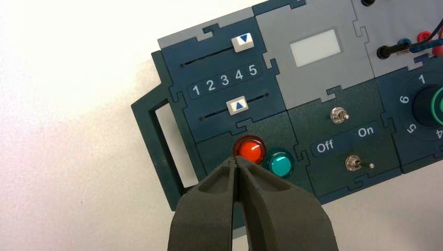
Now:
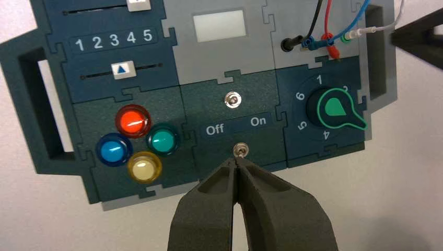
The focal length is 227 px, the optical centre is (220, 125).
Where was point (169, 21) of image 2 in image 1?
[269, 53]
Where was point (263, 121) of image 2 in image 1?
[370, 131]
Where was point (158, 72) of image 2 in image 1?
[265, 101]
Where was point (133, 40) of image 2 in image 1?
[241, 77]
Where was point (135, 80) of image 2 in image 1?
[247, 112]
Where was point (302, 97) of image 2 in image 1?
[406, 100]
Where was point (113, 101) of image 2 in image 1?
[230, 135]
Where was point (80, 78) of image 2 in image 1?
[200, 119]
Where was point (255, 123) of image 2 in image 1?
[362, 134]
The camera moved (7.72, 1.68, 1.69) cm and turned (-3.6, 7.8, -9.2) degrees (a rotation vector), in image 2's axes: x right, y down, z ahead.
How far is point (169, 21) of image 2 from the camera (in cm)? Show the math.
In image 1: (269, 53)
Lens distortion: small
Without the rotation = (269, 53) rotated by (3.6, -7.8, 9.2) degrees = (250, 45)
Shift in x = 250 - 169 = 81 px
Pixels from centre = 250 - 220 = 30 px
Depth = (focal length · move right - pixels from centre · move ahead) / shift = (227 · 7.72 - 30 · 1.69) / 81 = (1752.44 - 50.7) / 81 = 1701.74 / 81 = 21.0 cm
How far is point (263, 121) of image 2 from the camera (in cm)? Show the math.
In image 1: (370, 131)
Lens distortion: small
Without the rotation = (370, 131) rotated by (3.6, -7.8, 9.2) degrees = (327, 137)
Shift in x = 327 - 263 = 64 px
Pixels from centre = 327 - 220 = 107 px
Depth = (focal length · move right - pixels from centre · move ahead) / shift = (227 · 7.72 - 107 · 1.69) / 64 = (1752.44 - 180.83) / 64 = 1571.61 / 64 = 24.6 cm
